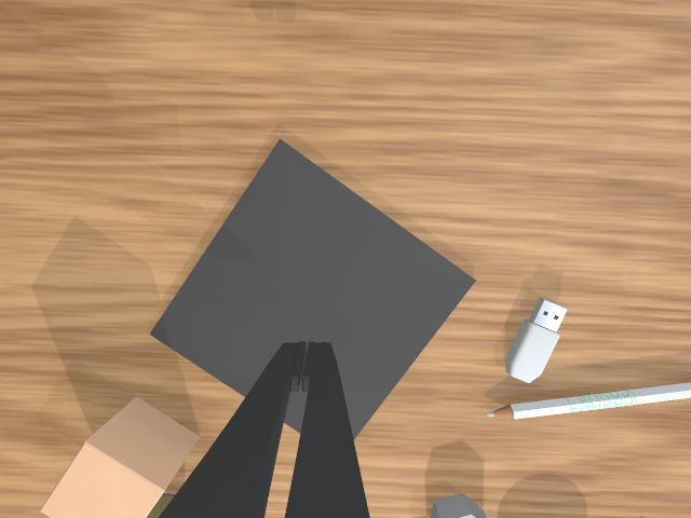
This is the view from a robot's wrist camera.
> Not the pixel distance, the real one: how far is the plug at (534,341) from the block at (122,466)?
About 0.180 m.
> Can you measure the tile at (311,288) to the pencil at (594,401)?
About 0.142 m.
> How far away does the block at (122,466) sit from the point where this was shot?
About 0.144 m.
